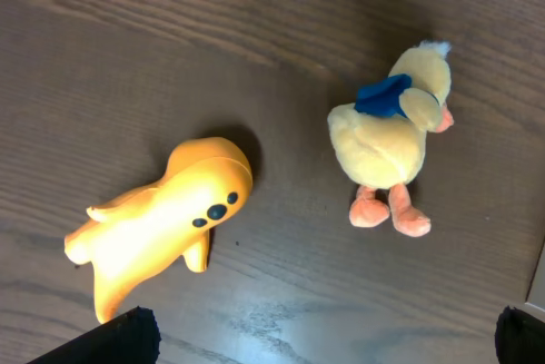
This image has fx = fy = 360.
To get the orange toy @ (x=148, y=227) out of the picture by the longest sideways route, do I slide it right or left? right
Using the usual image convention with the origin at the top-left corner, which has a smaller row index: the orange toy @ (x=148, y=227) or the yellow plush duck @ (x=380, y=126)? the yellow plush duck
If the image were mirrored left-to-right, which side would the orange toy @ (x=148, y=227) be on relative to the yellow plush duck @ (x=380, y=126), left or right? right
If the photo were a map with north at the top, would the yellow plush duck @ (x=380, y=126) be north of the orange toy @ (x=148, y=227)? yes
